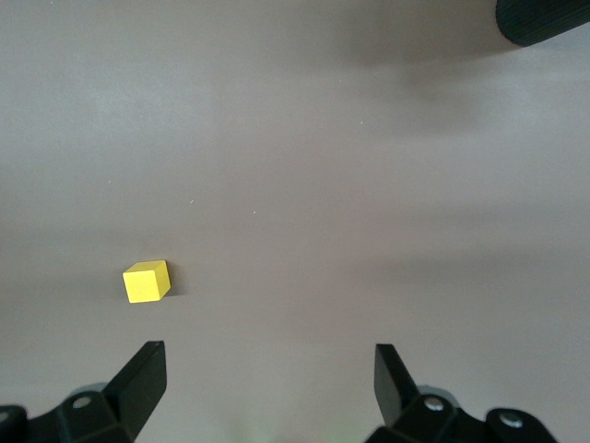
**Question:** Would the hand remain short of the cube following a 20 cm forward move along its axis? Yes or no?
**Answer:** yes

**Question:** How far do the fingertips need to slide left or right to match up with the cube? Reply in plain English.
**Answer:** Seen from the wrist camera, the cube is offset from the fingertips by 21.0 cm to the left.

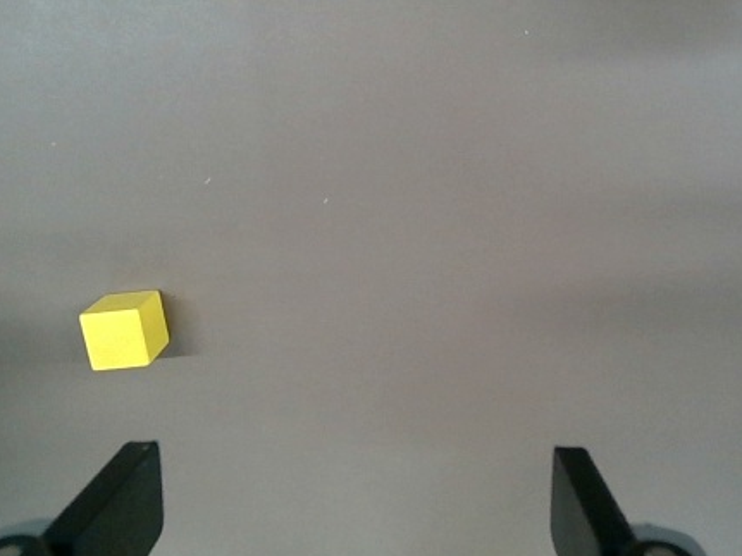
**Question:** Would the hand remain short of the block following a 20 cm forward move along its axis? Yes or no?
**Answer:** yes

**Question:** How far do the fingertips need to slide left or right to match up with the block? Reply in plain English.
**Answer:** Seen from the wrist camera, the block is offset from the fingertips by 21.2 cm to the left.

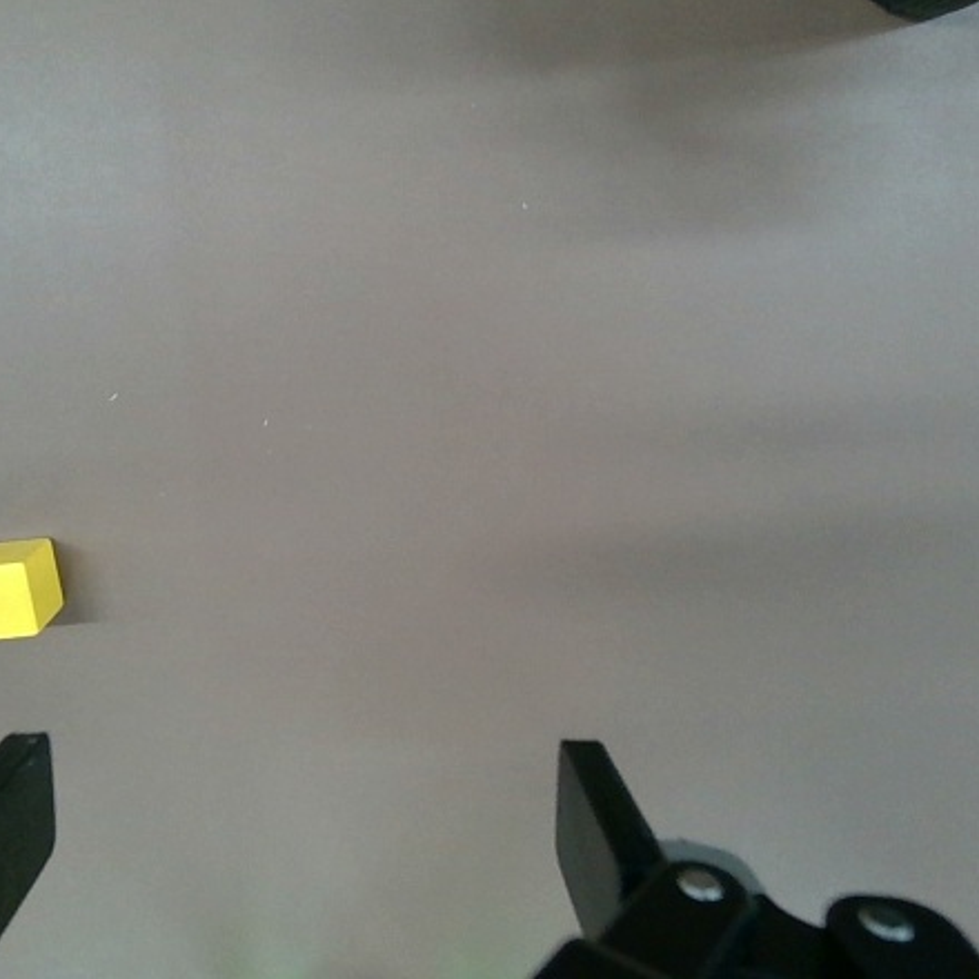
**Question:** Would the hand remain short of the block following a 20 cm forward move along its axis? Yes or no?
**Answer:** yes

**Question:** How far do the fingertips need to slide left or right to match up with the block? Reply in plain English.
**Answer:** Seen from the wrist camera, the block is offset from the fingertips by 21.2 cm to the left.

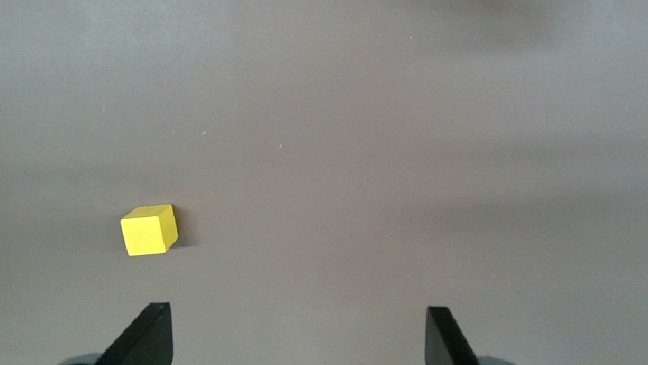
**Question:** Would the hand remain short of the yellow block following a 20 cm forward move along its axis? Yes or no?
**Answer:** yes

**Question:** How far do the fingertips need to slide left or right to match up with the yellow block? Reply in plain English.
**Answer:** Seen from the wrist camera, the yellow block is offset from the fingertips by 21.3 cm to the left.

